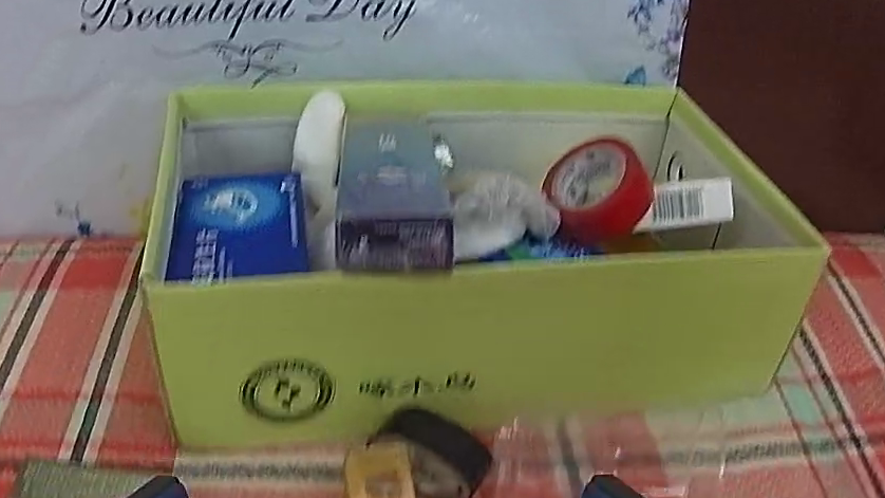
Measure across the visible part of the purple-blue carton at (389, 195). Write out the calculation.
Physical span ≈ 3.8 cm
Endpoints: (337, 195), (449, 195)
Span in pixels = 449 − 337 = 112 px
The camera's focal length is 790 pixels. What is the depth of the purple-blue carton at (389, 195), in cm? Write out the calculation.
Distance = focal length × physical span ÷ span in pixels = 790 × 3.8 ÷ 112 = 26.8 cm
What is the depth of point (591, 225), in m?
0.319
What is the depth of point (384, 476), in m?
0.271
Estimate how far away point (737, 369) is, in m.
0.332
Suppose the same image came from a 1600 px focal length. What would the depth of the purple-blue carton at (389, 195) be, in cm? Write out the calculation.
Distance = focal length × physical span ÷ span in pixels = 1600 × 3.8 ÷ 112 = 54.3 cm
